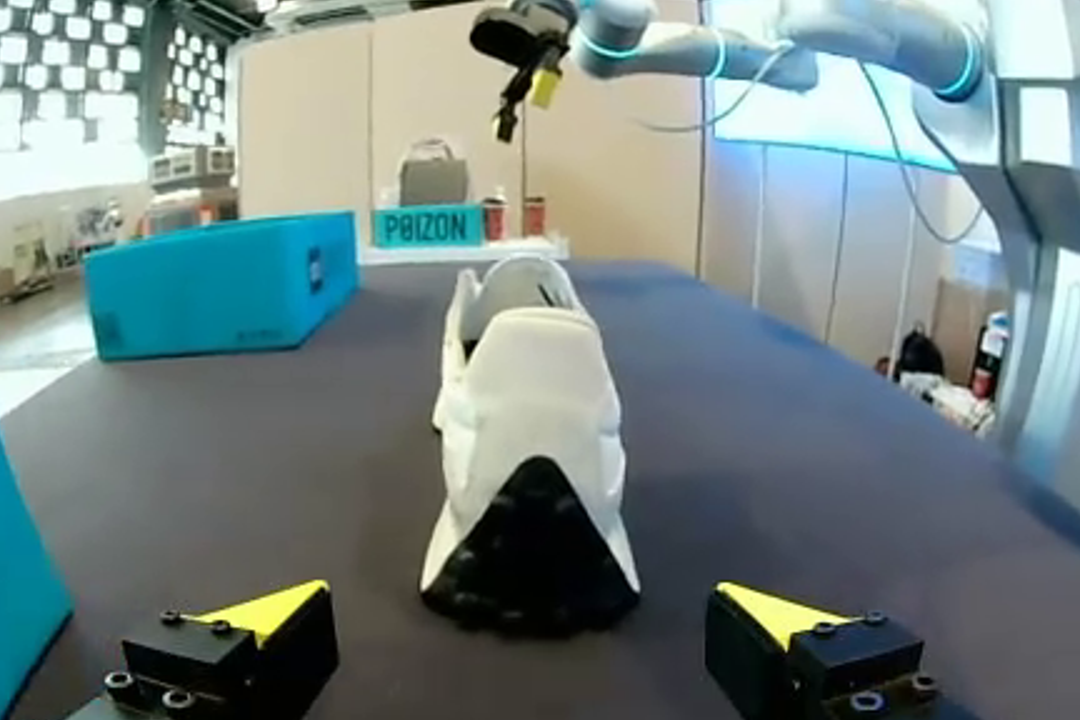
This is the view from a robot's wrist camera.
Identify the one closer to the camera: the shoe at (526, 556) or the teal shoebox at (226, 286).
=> The shoe.
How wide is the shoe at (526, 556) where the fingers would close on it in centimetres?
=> Roughly 6.5 centimeters.
